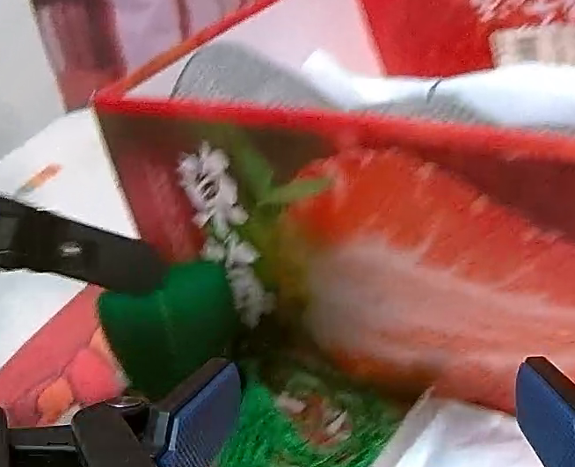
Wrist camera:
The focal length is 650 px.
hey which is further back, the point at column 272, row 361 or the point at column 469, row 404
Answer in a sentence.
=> Seen from the camera, of the point at column 272, row 361 and the point at column 469, row 404 the further one is the point at column 272, row 361.
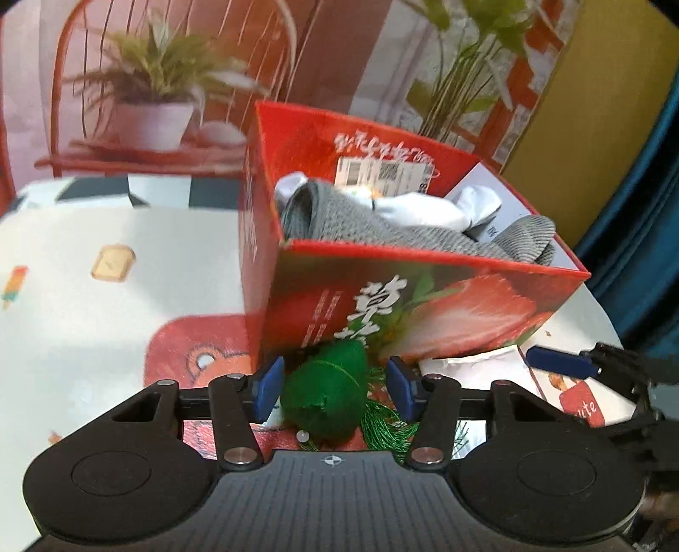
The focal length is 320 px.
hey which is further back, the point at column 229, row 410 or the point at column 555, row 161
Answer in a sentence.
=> Seen from the camera, of the point at column 229, row 410 and the point at column 555, row 161 the further one is the point at column 555, row 161.
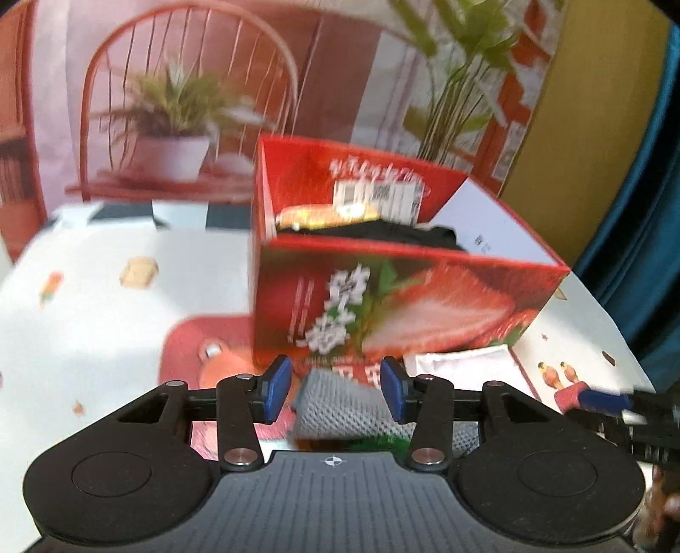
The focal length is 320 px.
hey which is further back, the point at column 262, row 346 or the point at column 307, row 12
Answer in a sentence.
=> Seen from the camera, of the point at column 262, row 346 and the point at column 307, row 12 the further one is the point at column 307, row 12.
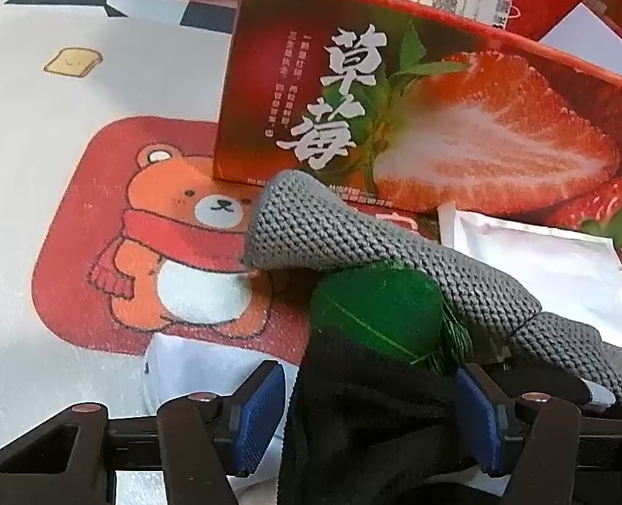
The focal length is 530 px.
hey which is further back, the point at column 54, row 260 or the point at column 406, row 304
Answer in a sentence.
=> Seen from the camera, of the point at column 54, row 260 and the point at column 406, row 304 the further one is the point at column 54, row 260.
